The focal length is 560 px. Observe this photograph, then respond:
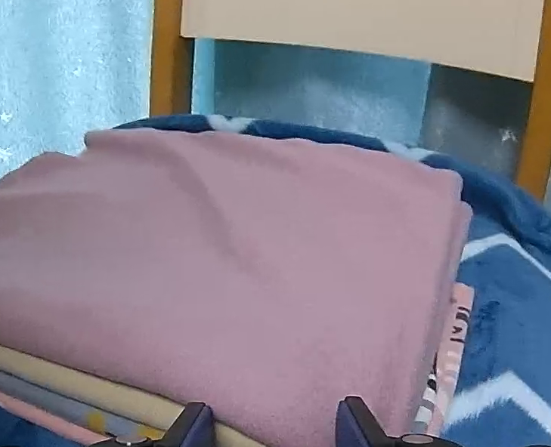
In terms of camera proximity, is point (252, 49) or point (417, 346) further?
point (252, 49)

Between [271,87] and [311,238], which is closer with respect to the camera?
[311,238]

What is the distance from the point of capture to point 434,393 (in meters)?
0.218

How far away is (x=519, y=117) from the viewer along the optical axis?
1.463 feet

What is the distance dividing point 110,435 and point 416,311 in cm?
11.4

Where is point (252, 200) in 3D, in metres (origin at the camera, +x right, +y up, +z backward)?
(-0.010, 0.010, -0.253)

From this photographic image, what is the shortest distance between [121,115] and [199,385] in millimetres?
430

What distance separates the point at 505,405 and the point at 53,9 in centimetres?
50.8

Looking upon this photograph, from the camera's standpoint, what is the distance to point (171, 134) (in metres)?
0.324

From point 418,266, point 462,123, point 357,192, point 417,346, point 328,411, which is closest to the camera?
point 328,411

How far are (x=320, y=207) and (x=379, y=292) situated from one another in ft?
0.198

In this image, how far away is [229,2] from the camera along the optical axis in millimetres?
476

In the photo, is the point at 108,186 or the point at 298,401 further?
the point at 108,186

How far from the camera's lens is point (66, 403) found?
0.184m

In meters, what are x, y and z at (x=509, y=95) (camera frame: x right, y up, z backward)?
(0.194, 0.111, -0.441)

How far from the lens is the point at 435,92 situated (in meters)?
0.476

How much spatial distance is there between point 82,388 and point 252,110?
0.401 meters

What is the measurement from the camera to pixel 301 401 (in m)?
0.158

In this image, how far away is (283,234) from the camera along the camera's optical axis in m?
0.229

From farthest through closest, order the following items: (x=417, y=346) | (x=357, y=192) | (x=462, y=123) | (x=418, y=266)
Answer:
1. (x=462, y=123)
2. (x=357, y=192)
3. (x=418, y=266)
4. (x=417, y=346)

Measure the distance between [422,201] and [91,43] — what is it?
39.3cm

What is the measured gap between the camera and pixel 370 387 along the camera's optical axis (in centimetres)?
16.4

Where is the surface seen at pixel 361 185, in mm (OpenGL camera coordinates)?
(40, 18, -262)
